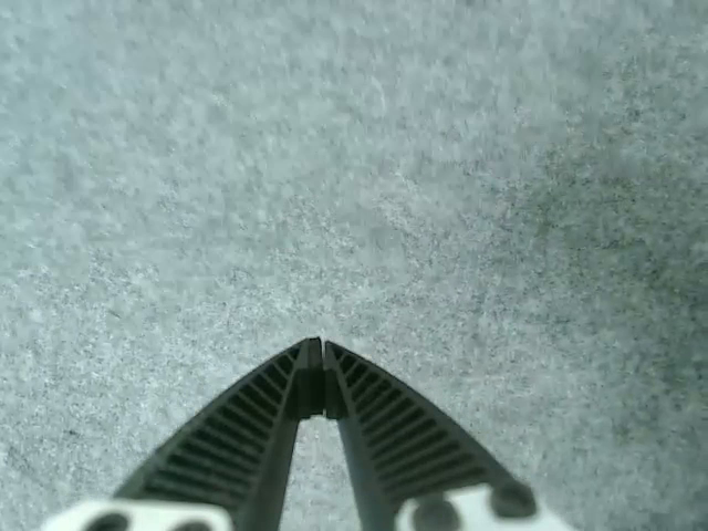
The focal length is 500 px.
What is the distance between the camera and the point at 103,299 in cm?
31.8

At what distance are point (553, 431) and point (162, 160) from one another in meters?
0.279

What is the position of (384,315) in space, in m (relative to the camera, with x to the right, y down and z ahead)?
(0.018, 0.028, 0.286)

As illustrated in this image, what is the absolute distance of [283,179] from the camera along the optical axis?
30.0 cm

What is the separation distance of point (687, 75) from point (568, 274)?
12.2cm

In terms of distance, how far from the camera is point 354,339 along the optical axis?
0.948 feet

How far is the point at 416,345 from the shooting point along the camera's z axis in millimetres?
282

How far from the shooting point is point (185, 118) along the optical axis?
0.313 m

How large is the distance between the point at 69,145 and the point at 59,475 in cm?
21.2

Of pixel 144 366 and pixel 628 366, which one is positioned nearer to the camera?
pixel 628 366

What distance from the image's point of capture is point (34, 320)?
32.6cm

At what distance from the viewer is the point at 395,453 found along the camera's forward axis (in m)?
0.090

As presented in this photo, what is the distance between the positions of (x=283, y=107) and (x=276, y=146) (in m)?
0.024

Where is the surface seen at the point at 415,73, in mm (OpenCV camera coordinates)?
(36, -111, 289)

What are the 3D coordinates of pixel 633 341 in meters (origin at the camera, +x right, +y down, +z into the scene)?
(0.148, 0.039, 0.264)

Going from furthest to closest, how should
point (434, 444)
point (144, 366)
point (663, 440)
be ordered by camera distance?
1. point (144, 366)
2. point (663, 440)
3. point (434, 444)

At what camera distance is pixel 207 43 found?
0.313 m

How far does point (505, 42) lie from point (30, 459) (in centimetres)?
38.7

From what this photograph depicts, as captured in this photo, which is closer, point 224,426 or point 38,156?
point 224,426

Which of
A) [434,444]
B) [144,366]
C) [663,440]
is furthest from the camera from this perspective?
[144,366]

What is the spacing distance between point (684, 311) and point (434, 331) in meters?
0.128

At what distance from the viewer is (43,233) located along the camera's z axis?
0.327 metres

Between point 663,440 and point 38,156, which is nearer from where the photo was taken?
point 663,440
